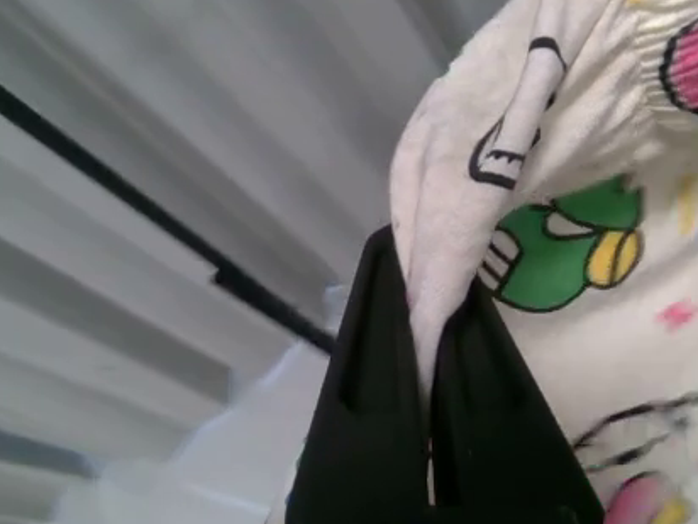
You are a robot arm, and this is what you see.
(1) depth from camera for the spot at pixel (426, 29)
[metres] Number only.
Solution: 1.147
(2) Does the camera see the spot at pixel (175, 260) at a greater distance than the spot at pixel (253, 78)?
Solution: Yes.
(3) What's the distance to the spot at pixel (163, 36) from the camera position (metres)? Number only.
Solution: 0.974
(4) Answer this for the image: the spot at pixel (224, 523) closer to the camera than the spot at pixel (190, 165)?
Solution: No.
